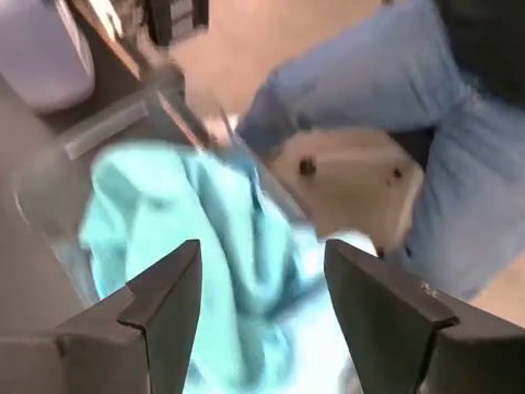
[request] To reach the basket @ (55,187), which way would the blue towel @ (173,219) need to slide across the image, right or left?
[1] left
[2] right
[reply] [1] left
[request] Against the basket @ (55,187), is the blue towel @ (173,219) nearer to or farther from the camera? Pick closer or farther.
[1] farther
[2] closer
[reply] [2] closer
